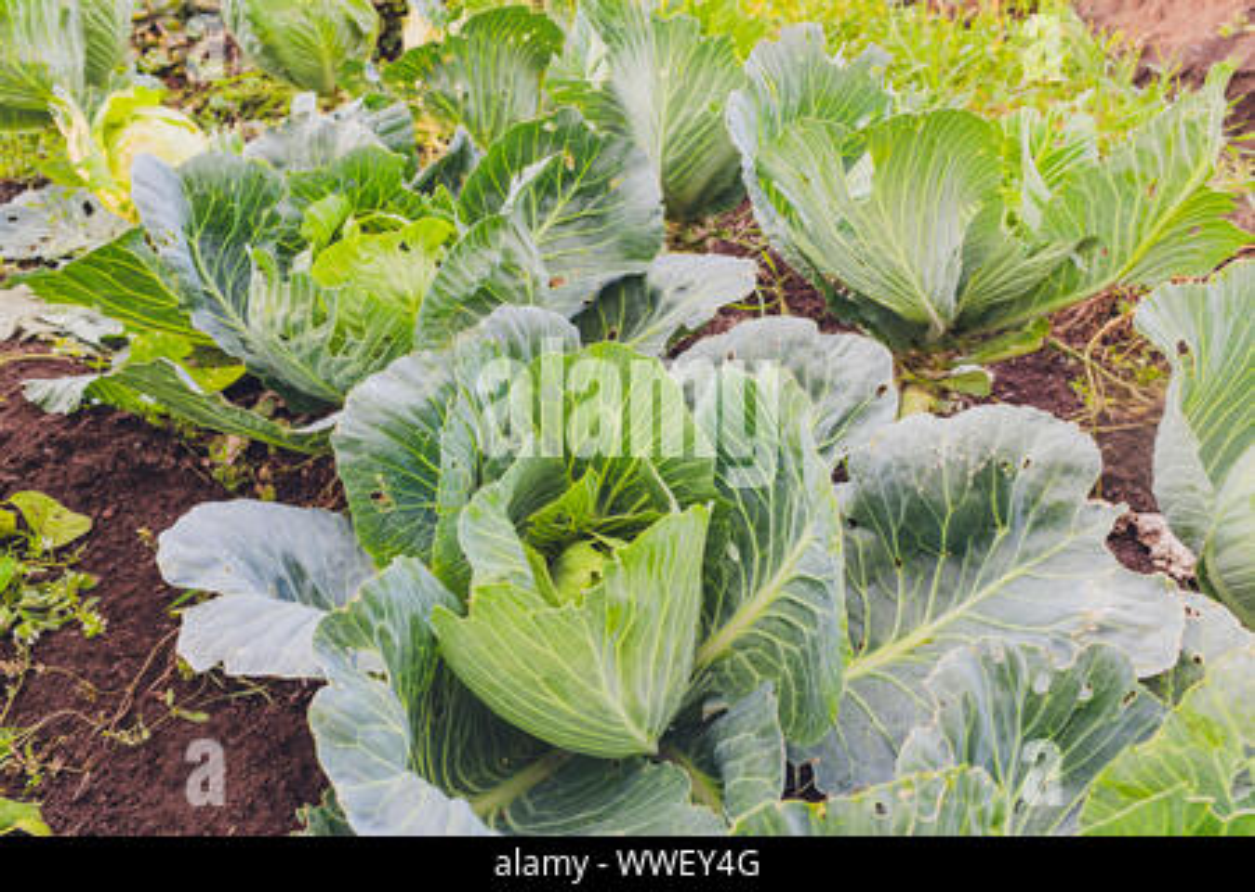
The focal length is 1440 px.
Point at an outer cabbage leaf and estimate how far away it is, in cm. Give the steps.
Position in the image: (458, 742)
Endpoints: (319, 650), (715, 832)
Apparent size = sqrt((715 - 319)**2 + (832 - 650)**2) = 436 px
Physical size ~ 23.0 cm
Depth = focal length * physical size / apparent size = 1440 * 23.0 / 436 = 76.0 cm
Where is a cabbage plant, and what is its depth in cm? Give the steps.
Position in the image: (695, 600)
Endpoints: (160, 558), (1248, 642)
Apparent size = sqrt((1248 - 160)**2 + (642 - 558)**2) = 1091 px
Physical size ~ 61.2 cm
Depth = focal length * physical size / apparent size = 1440 * 61.2 / 1091 = 80.8 cm
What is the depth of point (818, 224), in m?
1.030
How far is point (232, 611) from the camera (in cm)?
82.3
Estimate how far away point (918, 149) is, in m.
0.970
